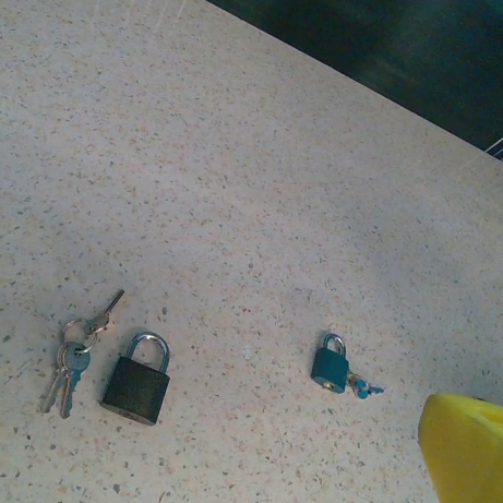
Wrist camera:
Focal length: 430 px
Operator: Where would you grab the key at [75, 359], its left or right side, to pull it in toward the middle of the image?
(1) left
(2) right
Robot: 2
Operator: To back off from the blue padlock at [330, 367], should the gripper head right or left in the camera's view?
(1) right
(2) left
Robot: 2
